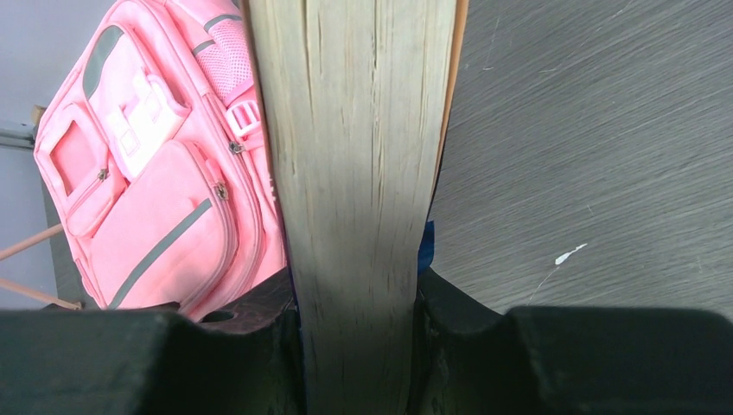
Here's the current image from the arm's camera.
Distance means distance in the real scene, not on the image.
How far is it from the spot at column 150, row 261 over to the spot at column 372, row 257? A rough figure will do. roughly 38 centimeters
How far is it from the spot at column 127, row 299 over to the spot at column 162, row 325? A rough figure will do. roughly 45 centimeters
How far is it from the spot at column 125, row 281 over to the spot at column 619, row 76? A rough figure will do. roughly 50 centimeters
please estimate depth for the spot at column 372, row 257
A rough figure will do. roughly 9 centimeters
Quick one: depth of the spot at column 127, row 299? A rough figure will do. roughly 41 centimeters
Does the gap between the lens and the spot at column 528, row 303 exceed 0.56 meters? no
